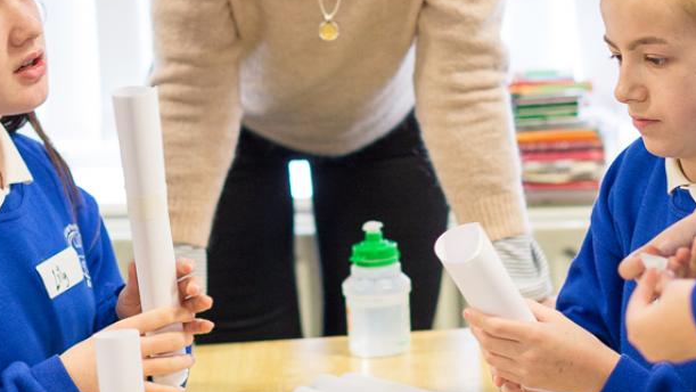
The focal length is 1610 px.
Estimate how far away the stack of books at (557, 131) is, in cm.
336.7
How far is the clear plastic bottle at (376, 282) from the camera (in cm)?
212.3
